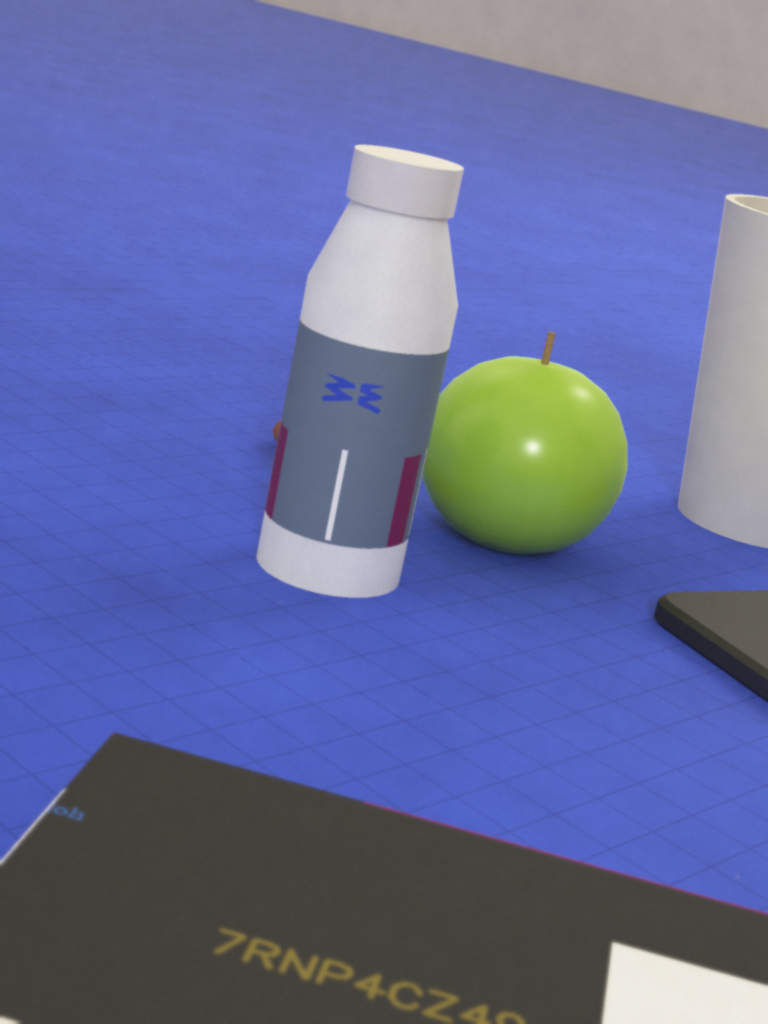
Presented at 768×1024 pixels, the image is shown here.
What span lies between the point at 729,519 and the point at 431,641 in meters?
0.182

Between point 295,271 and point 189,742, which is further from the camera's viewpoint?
point 295,271

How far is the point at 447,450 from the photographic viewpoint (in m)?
0.500

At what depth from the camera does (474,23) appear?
3700 millimetres

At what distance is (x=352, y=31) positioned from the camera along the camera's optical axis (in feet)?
11.951

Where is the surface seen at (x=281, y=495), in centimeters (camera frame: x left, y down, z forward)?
(2.9, -0.5, 45.9)

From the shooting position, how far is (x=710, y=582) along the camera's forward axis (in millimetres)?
535

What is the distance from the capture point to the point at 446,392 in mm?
513

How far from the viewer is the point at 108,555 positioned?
1.494 feet

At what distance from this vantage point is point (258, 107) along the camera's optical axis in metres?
1.684

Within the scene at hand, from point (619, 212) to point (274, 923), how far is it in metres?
1.251

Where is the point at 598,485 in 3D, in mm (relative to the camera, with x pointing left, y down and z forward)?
(-65, -8, 499)

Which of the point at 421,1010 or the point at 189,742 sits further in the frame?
the point at 189,742

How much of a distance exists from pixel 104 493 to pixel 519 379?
132mm

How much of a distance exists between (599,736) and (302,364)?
5.10 inches

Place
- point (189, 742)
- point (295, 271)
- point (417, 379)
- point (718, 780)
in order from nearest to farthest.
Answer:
point (189, 742), point (718, 780), point (417, 379), point (295, 271)

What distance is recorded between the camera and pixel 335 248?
0.440 m

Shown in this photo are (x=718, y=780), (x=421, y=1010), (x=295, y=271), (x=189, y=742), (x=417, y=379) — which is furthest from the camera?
(x=295, y=271)

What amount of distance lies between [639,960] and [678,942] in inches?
0.42

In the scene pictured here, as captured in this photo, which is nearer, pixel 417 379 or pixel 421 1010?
pixel 421 1010

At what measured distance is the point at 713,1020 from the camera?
25.1 centimetres

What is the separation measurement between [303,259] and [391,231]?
50.8 cm

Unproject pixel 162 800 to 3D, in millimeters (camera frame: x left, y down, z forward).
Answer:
(38, 50, 281)
